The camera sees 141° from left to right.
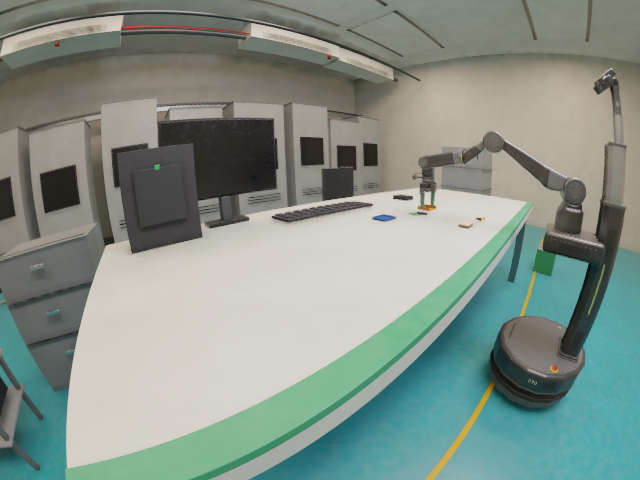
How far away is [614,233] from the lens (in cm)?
55.2

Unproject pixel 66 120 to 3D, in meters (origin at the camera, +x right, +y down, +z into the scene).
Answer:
(-4.116, -1.940, 2.440)

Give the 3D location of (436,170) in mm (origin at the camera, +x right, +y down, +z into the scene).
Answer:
(2749, -1640, 5565)

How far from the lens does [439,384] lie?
3.615 feet

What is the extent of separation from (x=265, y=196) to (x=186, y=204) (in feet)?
11.55

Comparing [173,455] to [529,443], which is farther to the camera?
[529,443]

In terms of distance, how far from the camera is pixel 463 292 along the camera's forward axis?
52.4 centimetres

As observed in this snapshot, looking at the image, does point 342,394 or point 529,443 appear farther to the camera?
point 529,443

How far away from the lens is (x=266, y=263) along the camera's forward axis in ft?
2.44

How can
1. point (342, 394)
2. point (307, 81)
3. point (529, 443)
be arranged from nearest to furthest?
1. point (342, 394)
2. point (529, 443)
3. point (307, 81)

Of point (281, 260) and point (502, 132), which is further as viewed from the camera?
point (502, 132)

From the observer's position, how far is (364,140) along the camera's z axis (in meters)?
5.69

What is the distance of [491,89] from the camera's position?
396.3 cm

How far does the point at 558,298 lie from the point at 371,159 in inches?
199.09

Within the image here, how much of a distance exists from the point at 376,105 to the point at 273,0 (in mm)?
4430

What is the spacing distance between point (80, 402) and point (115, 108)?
394.0 cm

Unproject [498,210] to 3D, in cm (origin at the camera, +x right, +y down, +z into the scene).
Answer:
(119.4, -19.7, 144.7)

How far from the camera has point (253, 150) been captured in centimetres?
125.9

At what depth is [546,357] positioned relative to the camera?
810mm

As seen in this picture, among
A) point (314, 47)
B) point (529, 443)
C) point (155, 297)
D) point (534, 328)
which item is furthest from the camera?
point (314, 47)

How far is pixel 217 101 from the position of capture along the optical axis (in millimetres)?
4519

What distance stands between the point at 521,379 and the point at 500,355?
0.596 ft

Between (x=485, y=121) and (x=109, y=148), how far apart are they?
6.73 m
